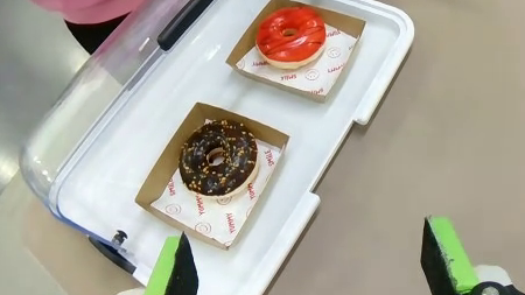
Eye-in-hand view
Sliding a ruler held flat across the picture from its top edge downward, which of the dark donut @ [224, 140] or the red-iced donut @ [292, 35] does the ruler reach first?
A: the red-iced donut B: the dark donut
A
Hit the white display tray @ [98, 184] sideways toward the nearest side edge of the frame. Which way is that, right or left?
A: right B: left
B
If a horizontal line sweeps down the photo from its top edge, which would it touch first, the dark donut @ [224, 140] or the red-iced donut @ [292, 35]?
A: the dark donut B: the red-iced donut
B
